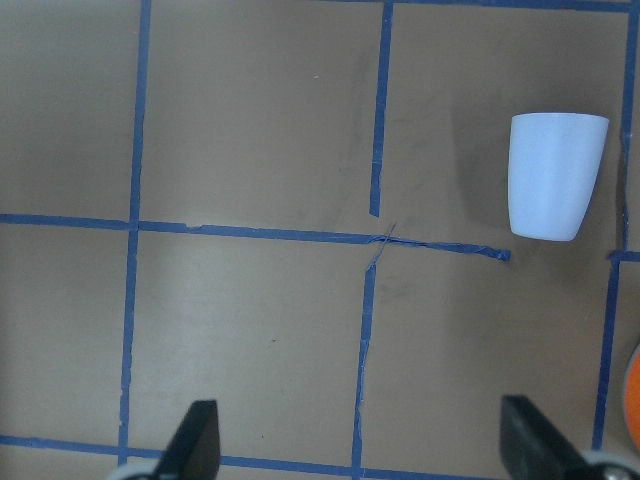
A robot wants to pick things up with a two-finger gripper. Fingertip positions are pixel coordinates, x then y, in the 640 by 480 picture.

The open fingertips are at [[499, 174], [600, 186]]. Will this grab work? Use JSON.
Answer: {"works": true}

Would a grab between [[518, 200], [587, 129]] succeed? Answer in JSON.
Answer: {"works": false, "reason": "too_narrow"}

